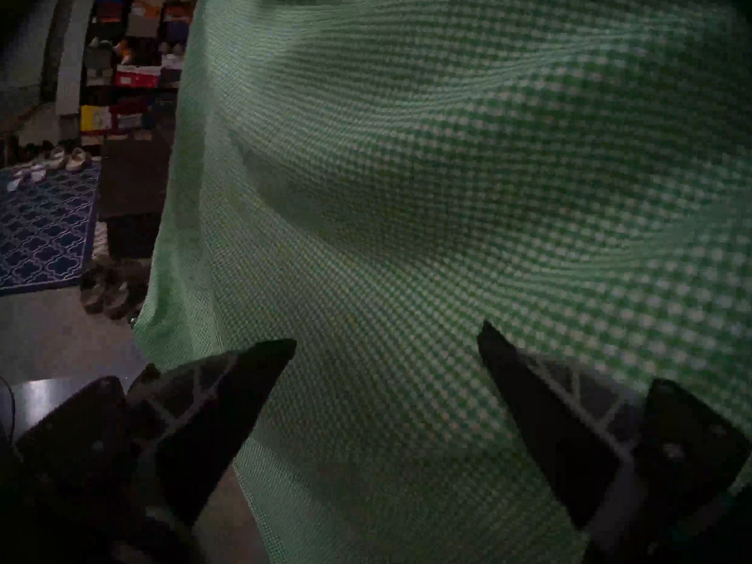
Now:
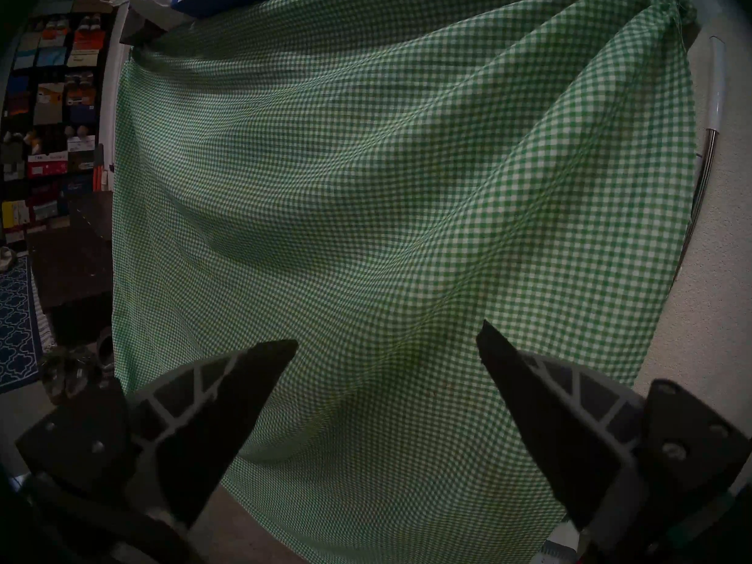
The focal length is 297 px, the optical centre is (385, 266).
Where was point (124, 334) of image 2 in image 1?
[163, 261]
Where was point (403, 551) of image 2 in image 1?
out of view
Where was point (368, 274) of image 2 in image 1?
[448, 293]
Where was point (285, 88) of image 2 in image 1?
out of view
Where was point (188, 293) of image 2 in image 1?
[227, 240]
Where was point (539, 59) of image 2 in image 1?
out of view
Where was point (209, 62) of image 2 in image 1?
out of view
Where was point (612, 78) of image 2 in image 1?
out of view
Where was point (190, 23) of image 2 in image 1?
out of view
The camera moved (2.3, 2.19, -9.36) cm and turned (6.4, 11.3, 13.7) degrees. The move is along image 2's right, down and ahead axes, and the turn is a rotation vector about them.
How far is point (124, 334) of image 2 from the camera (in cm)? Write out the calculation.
Match in image 1: (163, 261)
Lens distortion: too large to triangulate
Depth ≈ 52.0 cm
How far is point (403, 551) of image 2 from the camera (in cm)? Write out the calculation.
Match in image 1: out of view, so can't triangulate
Depth ≈ 27.4 cm
